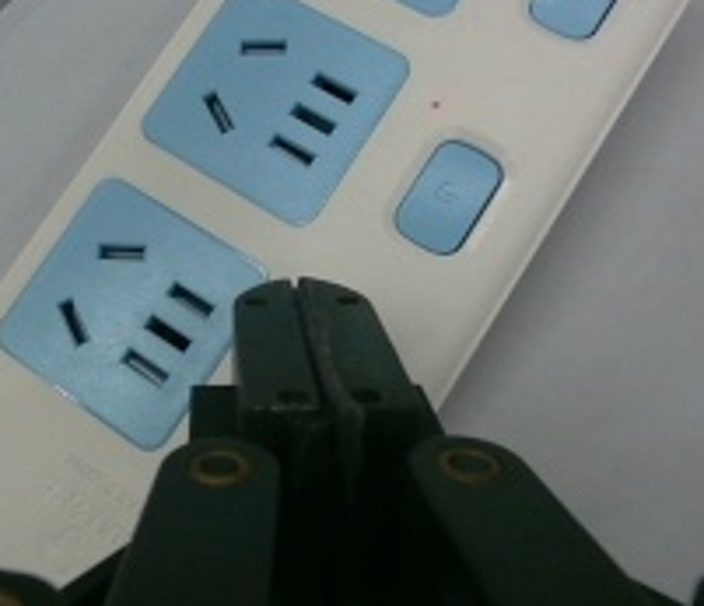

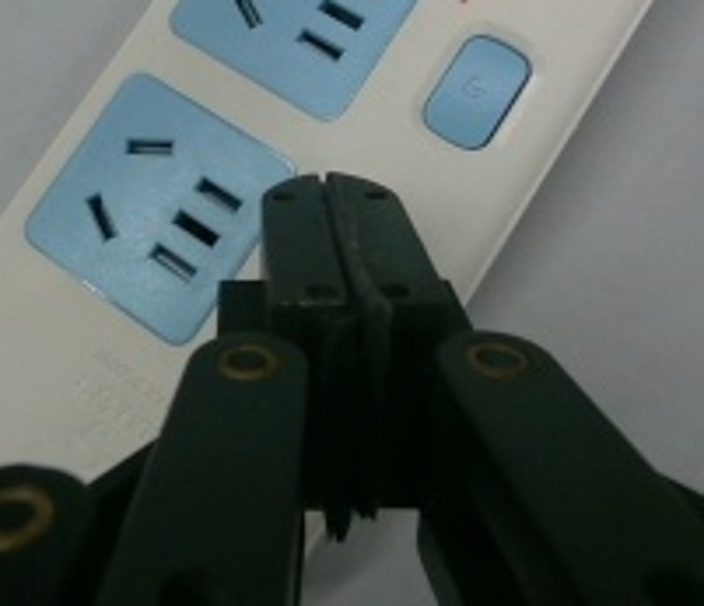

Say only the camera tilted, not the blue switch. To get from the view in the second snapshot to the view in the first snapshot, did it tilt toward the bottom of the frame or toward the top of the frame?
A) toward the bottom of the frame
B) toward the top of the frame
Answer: B
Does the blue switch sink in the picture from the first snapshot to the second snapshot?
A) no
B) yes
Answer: A
